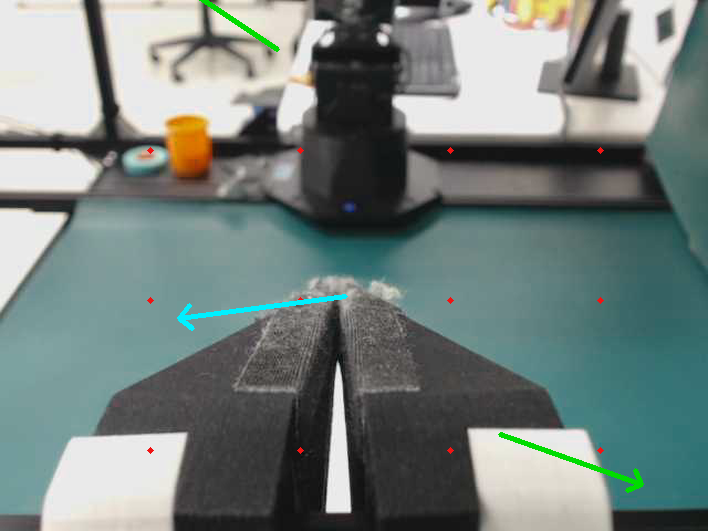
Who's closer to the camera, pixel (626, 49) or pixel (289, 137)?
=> pixel (289, 137)
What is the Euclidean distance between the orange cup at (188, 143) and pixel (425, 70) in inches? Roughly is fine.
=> 24 in
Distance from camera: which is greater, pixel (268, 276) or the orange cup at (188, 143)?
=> the orange cup at (188, 143)
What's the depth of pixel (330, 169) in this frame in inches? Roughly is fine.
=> 33 in
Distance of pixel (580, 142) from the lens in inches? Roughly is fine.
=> 42 in
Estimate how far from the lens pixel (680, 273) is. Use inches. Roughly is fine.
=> 30 in
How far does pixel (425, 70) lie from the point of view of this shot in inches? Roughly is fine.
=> 54 in
